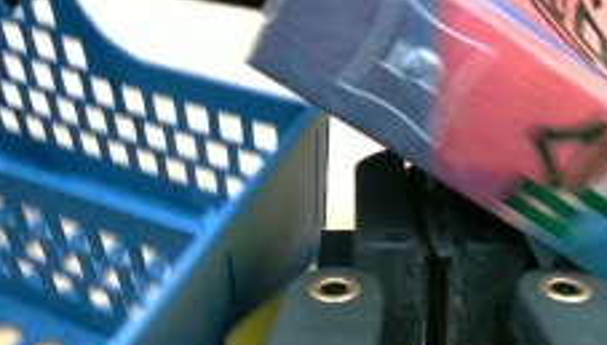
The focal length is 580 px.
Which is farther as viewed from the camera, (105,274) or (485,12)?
(105,274)

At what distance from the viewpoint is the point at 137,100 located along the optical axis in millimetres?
315

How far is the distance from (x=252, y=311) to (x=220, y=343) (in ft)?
0.069

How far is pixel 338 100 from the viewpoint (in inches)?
3.22

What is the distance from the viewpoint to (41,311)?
270 millimetres

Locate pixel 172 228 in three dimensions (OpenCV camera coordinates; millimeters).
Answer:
(-41, 18, 190)

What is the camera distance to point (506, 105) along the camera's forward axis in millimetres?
76

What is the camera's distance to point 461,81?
76mm

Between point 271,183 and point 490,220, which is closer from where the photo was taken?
point 490,220

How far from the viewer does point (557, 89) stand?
0.074 m

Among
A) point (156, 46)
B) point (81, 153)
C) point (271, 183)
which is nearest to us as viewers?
point (271, 183)

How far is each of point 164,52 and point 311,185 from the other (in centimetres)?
27.0

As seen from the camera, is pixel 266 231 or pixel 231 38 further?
pixel 231 38

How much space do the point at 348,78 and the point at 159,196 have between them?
256mm

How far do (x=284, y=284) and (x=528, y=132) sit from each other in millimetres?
182

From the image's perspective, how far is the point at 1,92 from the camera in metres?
0.328

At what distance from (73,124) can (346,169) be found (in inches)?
5.91

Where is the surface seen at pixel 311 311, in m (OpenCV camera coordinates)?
(0.001, 0.017, 0.071)

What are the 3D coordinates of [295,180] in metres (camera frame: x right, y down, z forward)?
(-0.002, 0.003, 0.229)

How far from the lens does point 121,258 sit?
8.74 inches

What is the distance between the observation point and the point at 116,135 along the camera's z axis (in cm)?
30.7

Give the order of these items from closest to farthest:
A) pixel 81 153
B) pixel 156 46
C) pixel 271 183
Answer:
pixel 271 183
pixel 81 153
pixel 156 46

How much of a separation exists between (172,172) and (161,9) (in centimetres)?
26.7
